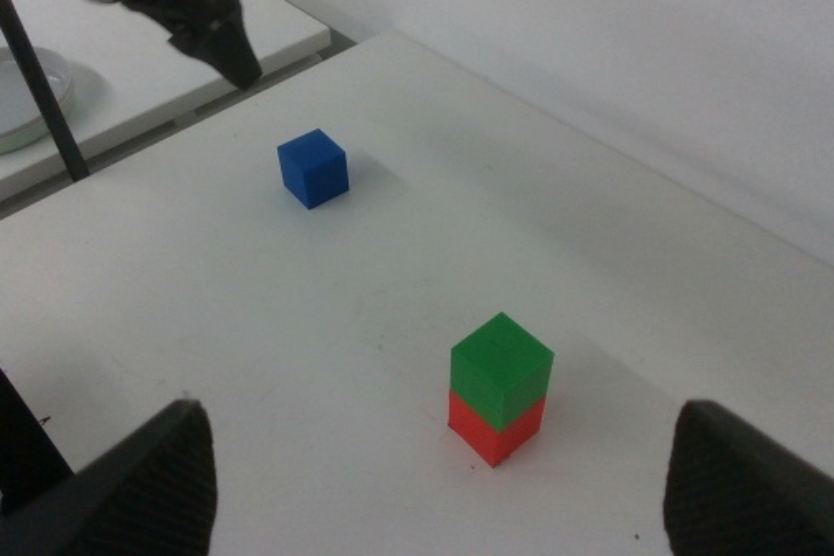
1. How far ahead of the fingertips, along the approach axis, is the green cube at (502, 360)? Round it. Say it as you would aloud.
thirty-four centimetres
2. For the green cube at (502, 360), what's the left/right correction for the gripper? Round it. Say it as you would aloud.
right by six centimetres
